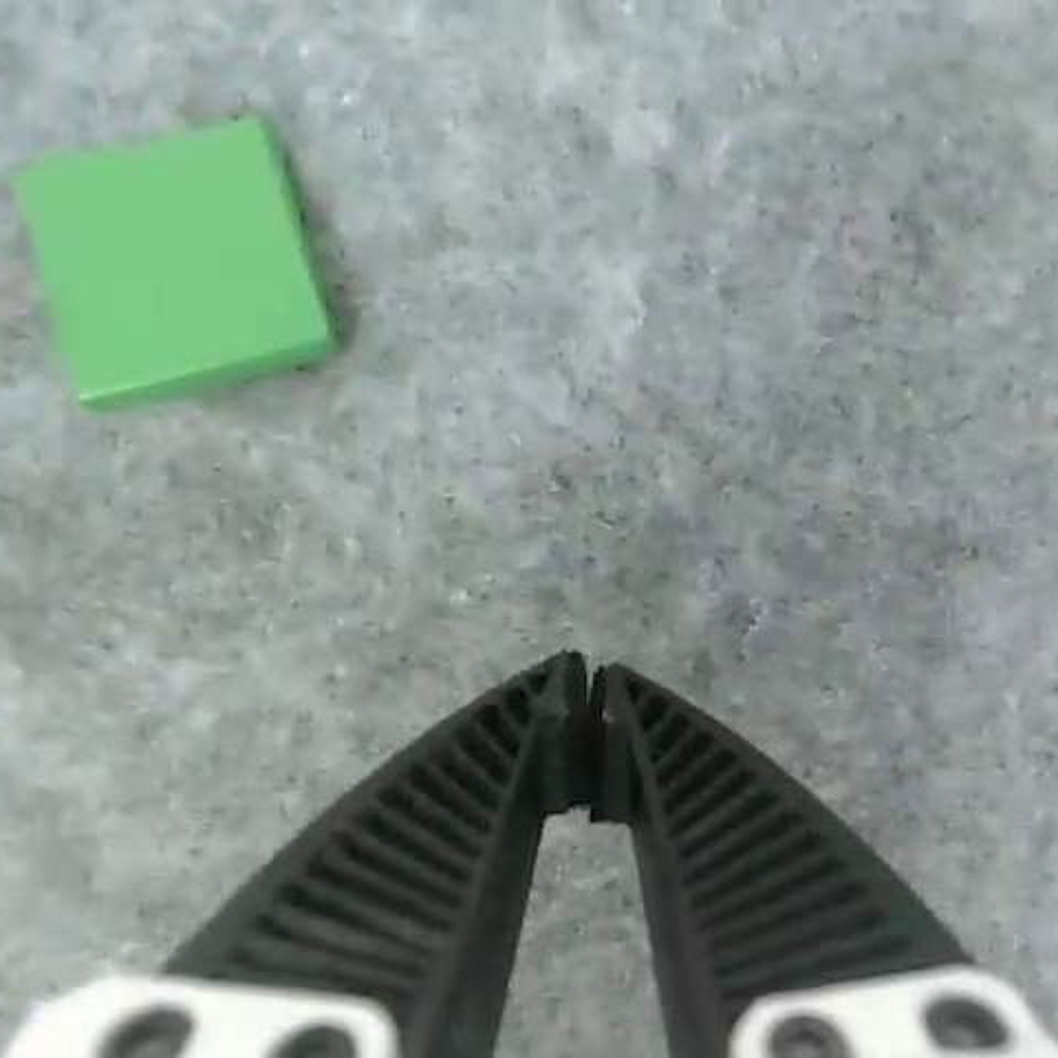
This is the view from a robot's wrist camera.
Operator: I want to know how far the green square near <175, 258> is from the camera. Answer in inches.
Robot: 5.6 in.
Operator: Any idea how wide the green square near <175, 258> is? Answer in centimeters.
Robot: 3.6 cm.
